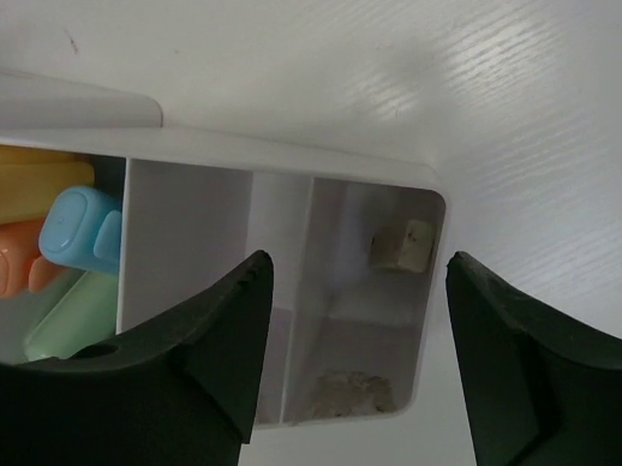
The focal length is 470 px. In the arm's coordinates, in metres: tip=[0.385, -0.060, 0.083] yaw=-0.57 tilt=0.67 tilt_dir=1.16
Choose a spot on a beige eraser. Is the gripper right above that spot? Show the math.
Beige eraser: pixel (401, 248)
Where the gripper would land: (384, 200)
Gap right in the picture ~ 0.010 m
Gap up in the picture ~ -0.012 m
Picture right, in the arm's axes = (cos(yaw), sin(yaw)) = (cos(-0.57), sin(-0.57)) = (0.842, -0.540)
Picture up, in the arm's axes = (-sin(yaw), cos(yaw)) = (0.540, 0.842)
Move = gap right * picture right + gap up * picture up = 0.010 * (0.842, -0.540) + (-0.012) * (0.540, 0.842) = (0.002, -0.016) m
New position = tip + move = (0.385, -0.060) + (0.002, -0.016) = (0.387, -0.076) m
Distance to move = sqrt(0.002**2 + (-0.016)**2) = 0.016 m
Lined up (within 0.02 m)? 0.016 < 0.02, so yes
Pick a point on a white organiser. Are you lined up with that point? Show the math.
White organiser: pixel (211, 197)
Where the gripper would land: (384, 200)
Gap right in the picture ~ -0.069 m
Gap up in the picture ~ 0.011 m
Picture right, in the arm's axes = (cos(yaw), sin(yaw)) = (cos(-0.57), sin(-0.57)) = (0.842, -0.540)
Picture up, in the arm's axes = (-sin(yaw), cos(yaw)) = (0.540, 0.842)
Move = gap right * picture right + gap up * picture up = -0.069 * (0.842, -0.540) + 0.011 * (0.540, 0.842) = (-0.052, 0.047) m
New position = tip + move = (0.385, -0.060) + (-0.052, 0.047) = (0.333, -0.013) m
Distance to move = sqrt((-0.052)**2 + 0.047**2) = 0.070 m
Lined up (within 0.02 m)? 0.070 >= 0.02, so no
